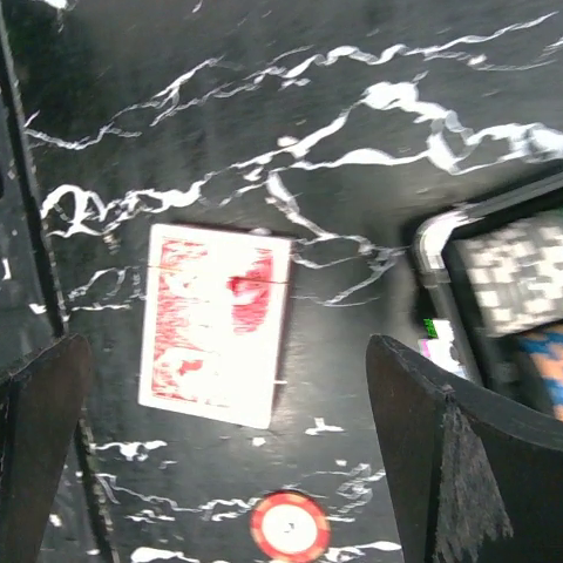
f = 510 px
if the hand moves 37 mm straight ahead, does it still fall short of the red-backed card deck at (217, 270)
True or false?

true

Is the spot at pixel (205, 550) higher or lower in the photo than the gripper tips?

lower

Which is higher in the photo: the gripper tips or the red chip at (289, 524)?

the gripper tips

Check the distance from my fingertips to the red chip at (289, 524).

16 cm

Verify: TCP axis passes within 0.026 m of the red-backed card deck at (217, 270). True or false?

false

